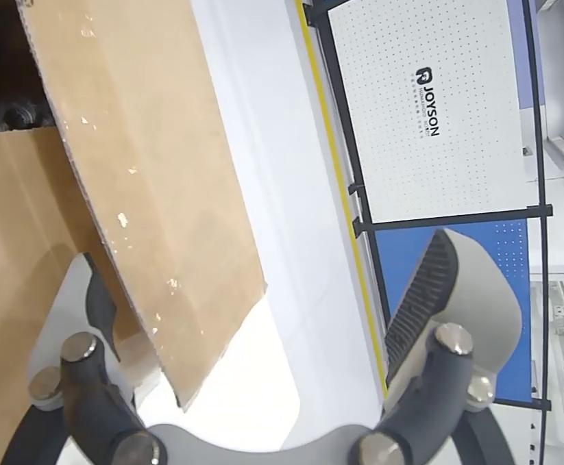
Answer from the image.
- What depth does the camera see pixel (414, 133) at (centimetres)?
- About 208 centimetres.
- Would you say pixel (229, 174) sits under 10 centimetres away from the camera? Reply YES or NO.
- NO.
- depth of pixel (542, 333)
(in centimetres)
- About 214 centimetres.
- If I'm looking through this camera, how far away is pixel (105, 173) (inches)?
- About 5 inches.
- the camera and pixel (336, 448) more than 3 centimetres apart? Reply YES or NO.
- YES.
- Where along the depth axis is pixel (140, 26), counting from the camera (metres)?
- About 0.15 metres.
